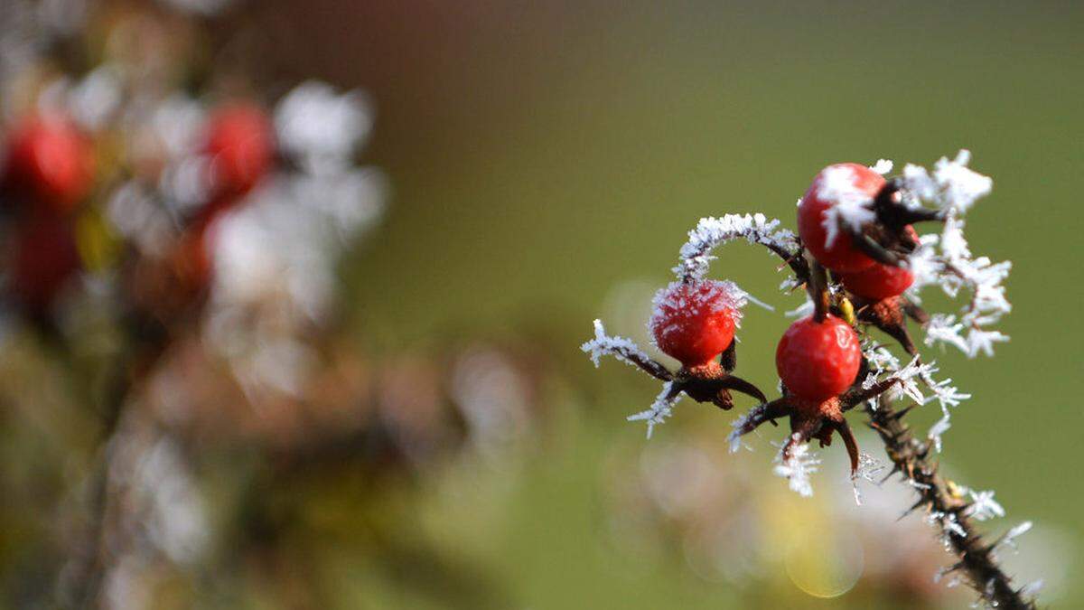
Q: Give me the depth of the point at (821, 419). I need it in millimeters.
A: ~226 millimeters.
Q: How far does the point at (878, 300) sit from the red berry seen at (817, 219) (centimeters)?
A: ~1.9 centimeters.
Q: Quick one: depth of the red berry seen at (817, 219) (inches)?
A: ~8.4 inches.
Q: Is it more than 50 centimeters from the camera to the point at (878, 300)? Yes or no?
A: No.
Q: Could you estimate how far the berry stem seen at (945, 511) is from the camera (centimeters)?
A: ~22.3 centimeters.
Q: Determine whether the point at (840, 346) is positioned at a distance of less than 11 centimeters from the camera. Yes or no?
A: No.
